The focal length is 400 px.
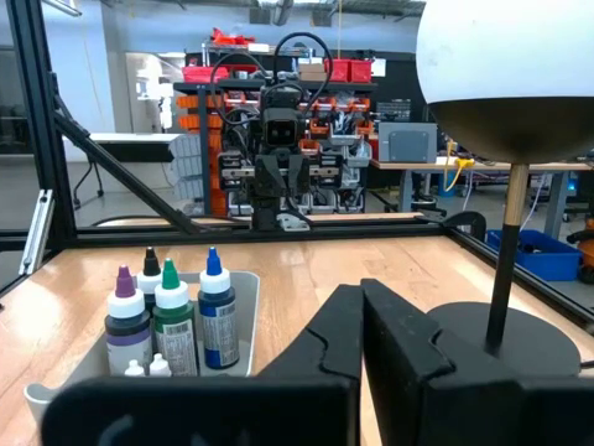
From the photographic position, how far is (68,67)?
181.61 inches

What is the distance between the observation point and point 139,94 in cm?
466.2

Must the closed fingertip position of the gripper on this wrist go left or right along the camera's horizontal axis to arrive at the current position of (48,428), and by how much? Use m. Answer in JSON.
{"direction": "left", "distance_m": 0.040}

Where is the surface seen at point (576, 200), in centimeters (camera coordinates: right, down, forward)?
(249.6, -20.4, 342.1)

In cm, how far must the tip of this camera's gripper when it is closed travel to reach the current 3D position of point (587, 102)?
26.1

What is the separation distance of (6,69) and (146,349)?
5193 mm

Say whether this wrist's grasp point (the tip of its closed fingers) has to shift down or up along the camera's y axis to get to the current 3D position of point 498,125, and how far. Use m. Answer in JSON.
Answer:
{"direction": "up", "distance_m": 0.094}

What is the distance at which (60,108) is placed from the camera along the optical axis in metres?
0.662

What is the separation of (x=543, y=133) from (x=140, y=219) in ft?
2.492

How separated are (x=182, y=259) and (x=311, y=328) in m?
0.628

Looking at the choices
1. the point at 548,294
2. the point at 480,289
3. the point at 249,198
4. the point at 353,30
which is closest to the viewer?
the point at 548,294

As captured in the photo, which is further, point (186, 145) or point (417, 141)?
point (186, 145)

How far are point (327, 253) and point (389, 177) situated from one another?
84.24 inches

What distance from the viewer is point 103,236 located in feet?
2.451

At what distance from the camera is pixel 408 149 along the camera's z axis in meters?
2.273

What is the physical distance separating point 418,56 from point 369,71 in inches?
80.33

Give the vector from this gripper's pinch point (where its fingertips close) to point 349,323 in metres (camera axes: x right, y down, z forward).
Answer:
(-0.007, 0.000, -0.031)

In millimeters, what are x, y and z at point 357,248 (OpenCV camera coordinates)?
(110, 46, 723)

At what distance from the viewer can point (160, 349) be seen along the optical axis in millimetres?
351

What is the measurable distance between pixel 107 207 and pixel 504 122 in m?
3.673

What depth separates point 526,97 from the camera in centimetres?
27.3

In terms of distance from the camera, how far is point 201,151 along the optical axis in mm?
2531

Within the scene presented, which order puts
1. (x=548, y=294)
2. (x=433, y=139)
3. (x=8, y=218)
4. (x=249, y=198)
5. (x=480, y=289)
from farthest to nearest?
(x=8, y=218) > (x=433, y=139) > (x=249, y=198) > (x=480, y=289) > (x=548, y=294)

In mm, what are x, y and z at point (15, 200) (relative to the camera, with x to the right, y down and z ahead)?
(-2363, -192, 3501)

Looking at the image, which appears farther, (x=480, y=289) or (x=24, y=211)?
(x=24, y=211)

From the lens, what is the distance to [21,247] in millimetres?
712
